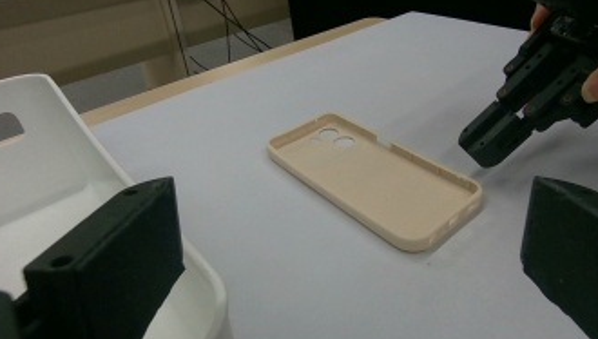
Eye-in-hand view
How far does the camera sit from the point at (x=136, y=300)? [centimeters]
~7.6 cm

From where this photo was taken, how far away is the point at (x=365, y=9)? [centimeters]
~149.1 cm

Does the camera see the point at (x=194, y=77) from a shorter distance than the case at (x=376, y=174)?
No

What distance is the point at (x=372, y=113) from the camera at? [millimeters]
~418 mm

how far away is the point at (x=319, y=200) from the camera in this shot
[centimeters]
~30.2 cm

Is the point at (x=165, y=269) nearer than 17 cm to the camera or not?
Yes

